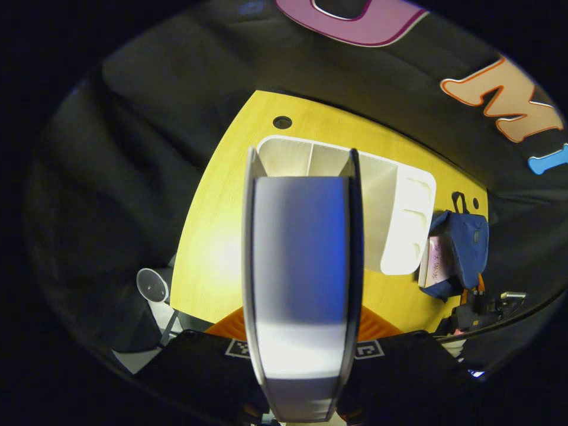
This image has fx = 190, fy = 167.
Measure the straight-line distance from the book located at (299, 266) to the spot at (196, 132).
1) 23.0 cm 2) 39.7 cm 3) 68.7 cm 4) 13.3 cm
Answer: 3) 68.7 cm
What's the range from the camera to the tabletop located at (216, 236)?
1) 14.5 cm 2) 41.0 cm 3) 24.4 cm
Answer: 2) 41.0 cm
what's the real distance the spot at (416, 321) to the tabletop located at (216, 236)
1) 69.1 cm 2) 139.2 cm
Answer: 1) 69.1 cm
